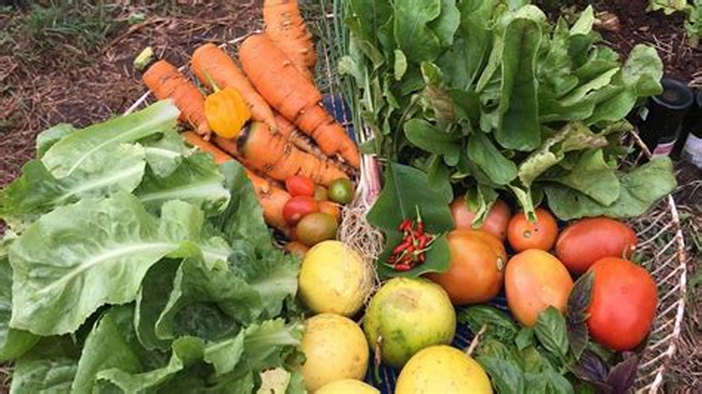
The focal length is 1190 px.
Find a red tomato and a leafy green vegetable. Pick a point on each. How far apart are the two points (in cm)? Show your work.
Red tomato: at (621, 304), depth ≈ 92.9 cm
Leafy green vegetable: at (97, 258), depth ≈ 86.7 cm
Difference in the image plane ≈ 39.8 cm
Depth difference = 92.9 − 86.7 = 6.2 cm
Distance = √(difference in the image plane² + depth difference²) = √(39.8² + 6.2²) = 40.3 cm
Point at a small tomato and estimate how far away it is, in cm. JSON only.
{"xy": [594, 242], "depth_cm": 98.9}
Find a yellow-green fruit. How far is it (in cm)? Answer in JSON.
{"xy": [409, 319], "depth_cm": 94.0}
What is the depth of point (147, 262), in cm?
85.2
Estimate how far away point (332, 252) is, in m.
0.980
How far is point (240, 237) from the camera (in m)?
0.968
